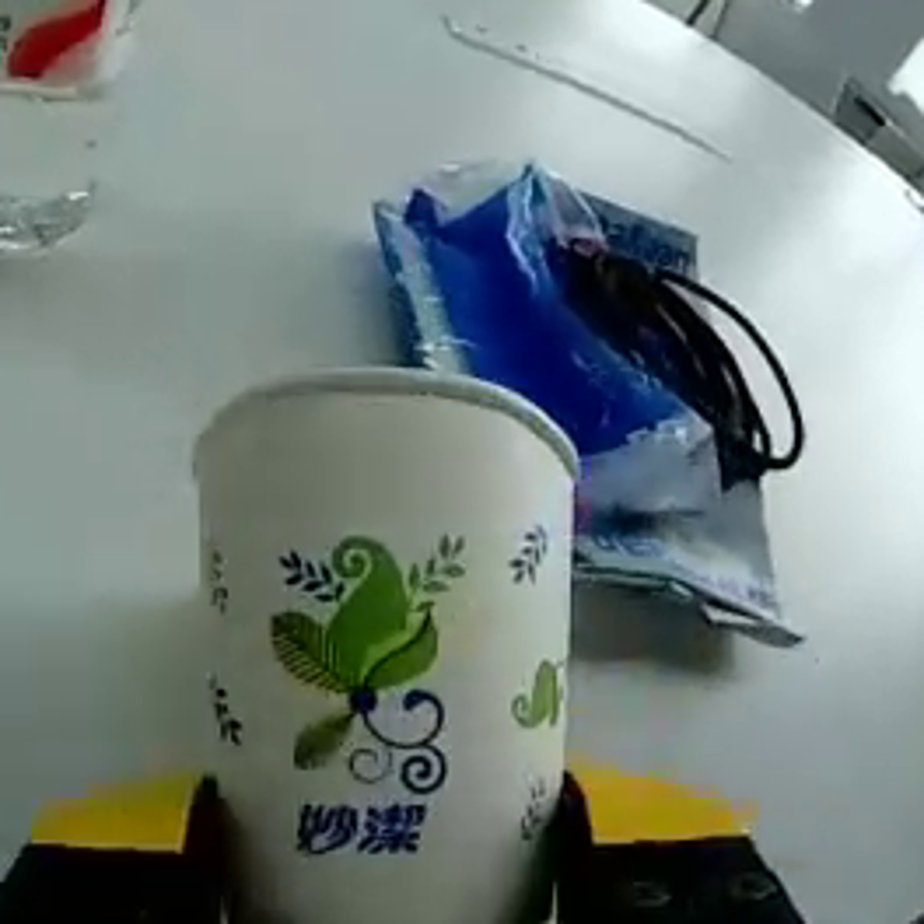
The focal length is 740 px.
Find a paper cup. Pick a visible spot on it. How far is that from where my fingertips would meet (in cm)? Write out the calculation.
Where the fingertips would meet: at (374, 742), depth ≈ 12.4 cm
Paper cup: at (386, 505), depth ≈ 9.9 cm
Forward = object depth - fingertip depth = 9.9 - 12.4 = -2.5 cm
Right of the fingertips ≈ 0.2 cm
Down from the fingertips ≈ -4.4 cm
Total distance = √(forward² + right² + down²) = √((-2.5)² + 0.2² + (-4.4)²) = 5.1 cm
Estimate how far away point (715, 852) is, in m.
0.082
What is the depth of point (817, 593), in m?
0.269
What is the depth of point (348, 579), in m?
0.097
